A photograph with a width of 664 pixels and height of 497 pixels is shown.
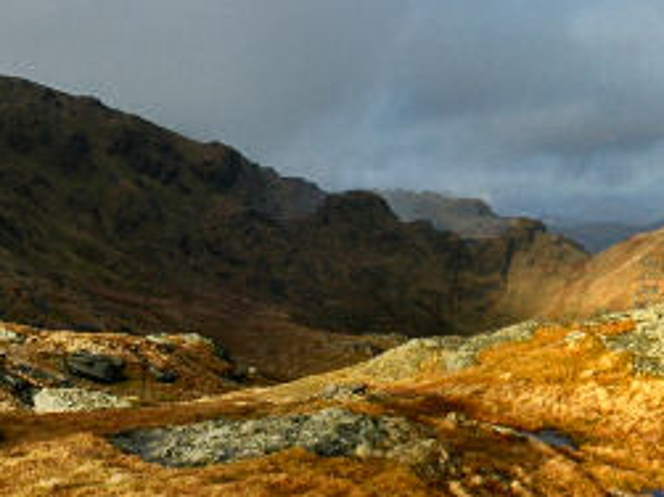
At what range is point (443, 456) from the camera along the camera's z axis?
132 ft

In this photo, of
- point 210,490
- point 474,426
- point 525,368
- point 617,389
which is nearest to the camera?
point 210,490

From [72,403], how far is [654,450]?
4741cm

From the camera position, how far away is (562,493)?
3888 centimetres

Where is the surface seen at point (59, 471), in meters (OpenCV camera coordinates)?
(-11.10, 9.23, 39.78)

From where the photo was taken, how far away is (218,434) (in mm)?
45879

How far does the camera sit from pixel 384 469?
3760 centimetres

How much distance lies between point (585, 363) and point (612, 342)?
362 cm

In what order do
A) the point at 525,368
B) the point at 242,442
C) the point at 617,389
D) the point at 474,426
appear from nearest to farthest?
the point at 242,442 < the point at 474,426 < the point at 617,389 < the point at 525,368

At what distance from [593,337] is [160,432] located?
3985 cm

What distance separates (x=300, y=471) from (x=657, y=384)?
1288 inches

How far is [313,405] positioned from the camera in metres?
58.2

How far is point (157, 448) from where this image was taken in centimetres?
4618

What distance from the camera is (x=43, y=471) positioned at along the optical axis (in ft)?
131

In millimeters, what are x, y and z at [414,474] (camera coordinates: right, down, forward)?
(3369, 8972, 36936)

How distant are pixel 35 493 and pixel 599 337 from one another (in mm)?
51343

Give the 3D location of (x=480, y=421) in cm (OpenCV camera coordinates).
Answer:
(923, 1060, 5658)

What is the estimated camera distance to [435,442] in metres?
41.7

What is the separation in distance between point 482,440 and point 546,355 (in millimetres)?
30797

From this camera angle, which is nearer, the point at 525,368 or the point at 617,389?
the point at 617,389

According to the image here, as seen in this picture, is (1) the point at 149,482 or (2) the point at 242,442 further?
(2) the point at 242,442

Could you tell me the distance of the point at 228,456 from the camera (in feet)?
137

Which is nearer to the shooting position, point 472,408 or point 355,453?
point 355,453
